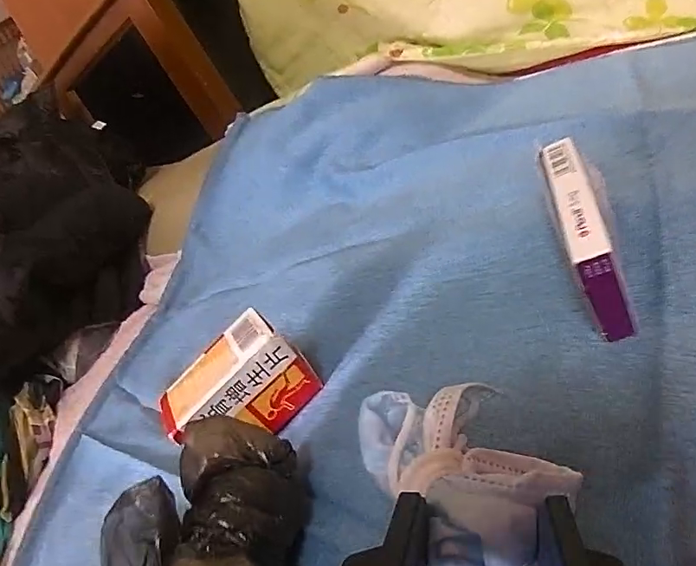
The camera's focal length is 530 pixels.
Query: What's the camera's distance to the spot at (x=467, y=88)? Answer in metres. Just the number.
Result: 0.559
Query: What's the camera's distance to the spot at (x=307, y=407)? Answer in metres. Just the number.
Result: 0.288
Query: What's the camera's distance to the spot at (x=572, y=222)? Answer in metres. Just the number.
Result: 0.193
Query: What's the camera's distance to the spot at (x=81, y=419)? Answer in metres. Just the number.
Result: 0.490
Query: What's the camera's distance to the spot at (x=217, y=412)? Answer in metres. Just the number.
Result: 0.273
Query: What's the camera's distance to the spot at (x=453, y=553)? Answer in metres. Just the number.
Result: 0.111
